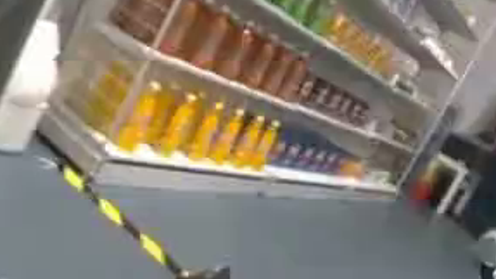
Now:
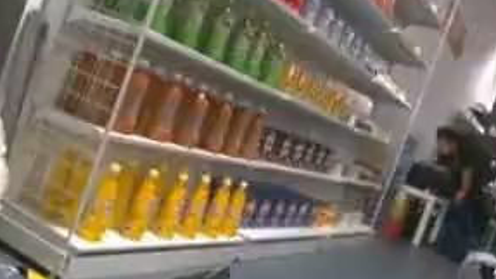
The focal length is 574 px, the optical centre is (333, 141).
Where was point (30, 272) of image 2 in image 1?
[66, 169]
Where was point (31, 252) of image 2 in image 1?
[69, 151]
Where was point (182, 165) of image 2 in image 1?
[219, 95]
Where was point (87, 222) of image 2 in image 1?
[123, 132]
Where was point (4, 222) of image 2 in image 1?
[48, 120]
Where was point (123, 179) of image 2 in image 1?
[161, 98]
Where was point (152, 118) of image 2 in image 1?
[196, 45]
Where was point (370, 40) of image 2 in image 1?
[424, 2]
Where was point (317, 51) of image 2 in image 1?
[367, 5]
